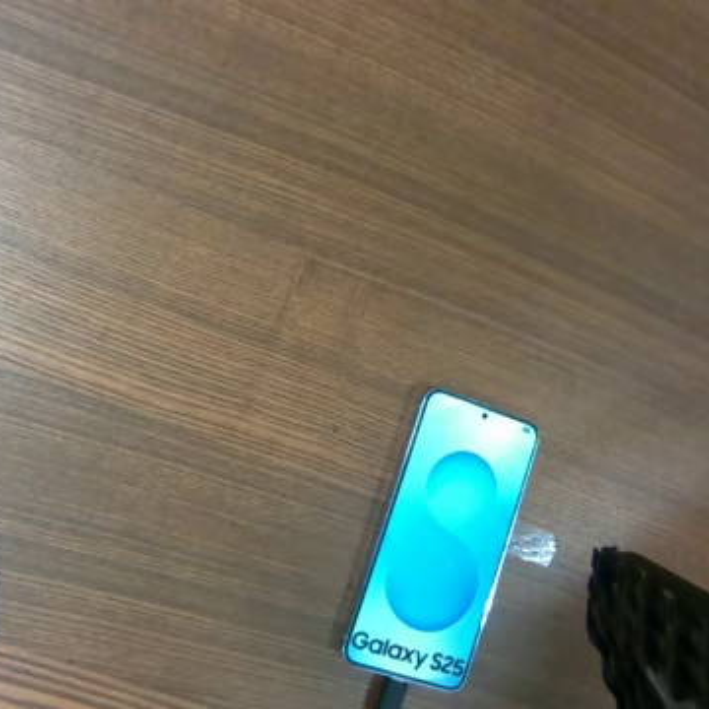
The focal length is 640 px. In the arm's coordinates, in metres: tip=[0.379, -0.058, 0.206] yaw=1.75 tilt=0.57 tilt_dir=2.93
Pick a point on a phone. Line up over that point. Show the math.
Phone: at (430, 583)
Going straight down, the gripper lands at: (191, 454)
Offset right in the image ≈ 0.123 m
Offset up in the image ≈ -0.068 m
Image right, in the arm's axes = (cos(yaw), sin(yaw)) = (cos(1.75), sin(1.75)) = (-0.178, 0.984)
Image up, in the arm's axes = (-sin(yaw), cos(yaw)) = (-0.984, -0.178)
Move = offset right × image right + offset up × image up = 0.123 × (-0.178, 0.984) + (-0.068) × (-0.984, -0.178) = (0.045, 0.133) m
New position = tip + move = (0.379, -0.058) + (0.045, 0.133) = (0.424, 0.075) m
Length of the move = √(0.045² + 0.133²) = 0.140 m
Lined up to begin with (within 0.02 m)? 0.140 ≥ 0.02, so no
